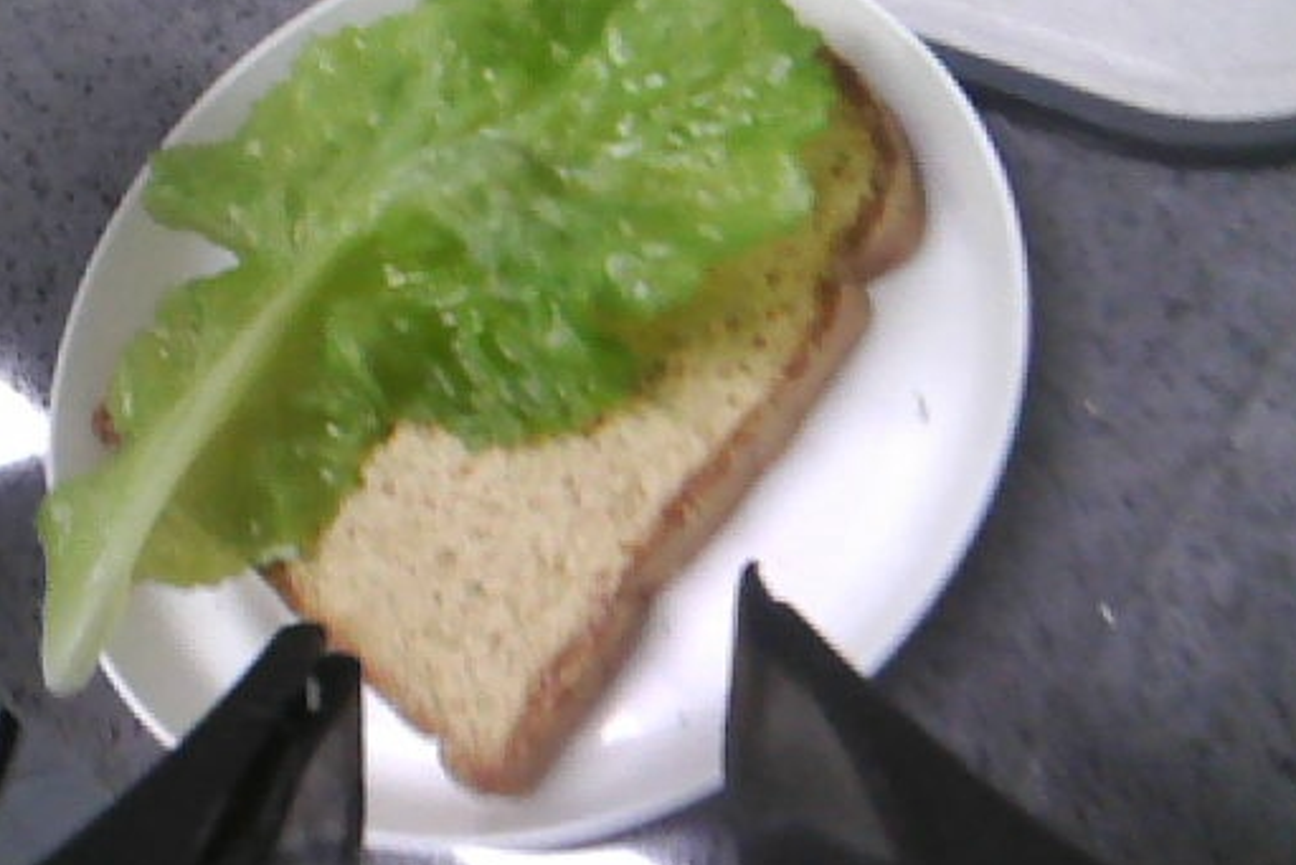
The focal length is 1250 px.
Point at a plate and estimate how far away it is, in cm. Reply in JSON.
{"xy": [861, 521], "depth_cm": 20.3}
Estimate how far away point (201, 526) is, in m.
0.212
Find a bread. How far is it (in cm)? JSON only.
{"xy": [488, 577], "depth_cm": 20.6}
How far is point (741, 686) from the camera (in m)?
0.104
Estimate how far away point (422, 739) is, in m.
0.212
